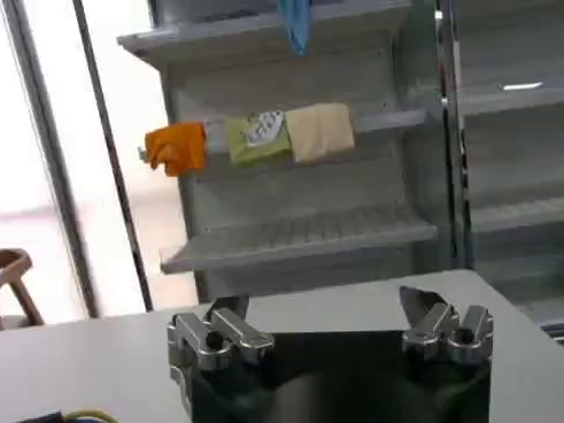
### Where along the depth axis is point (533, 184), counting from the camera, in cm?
I'd say 144.5 centimetres.

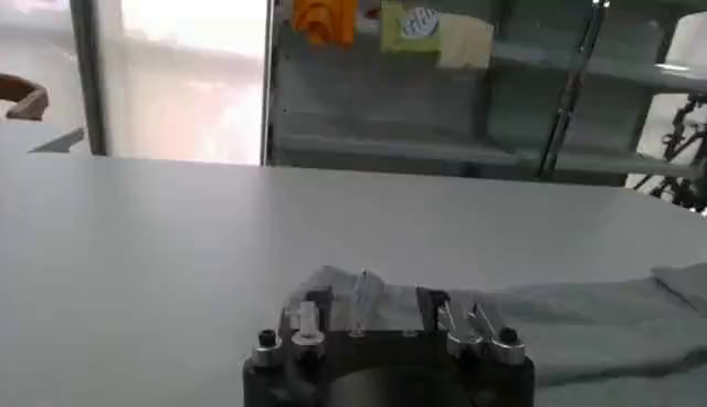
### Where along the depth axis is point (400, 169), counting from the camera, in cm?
I'd say 162.6 centimetres.

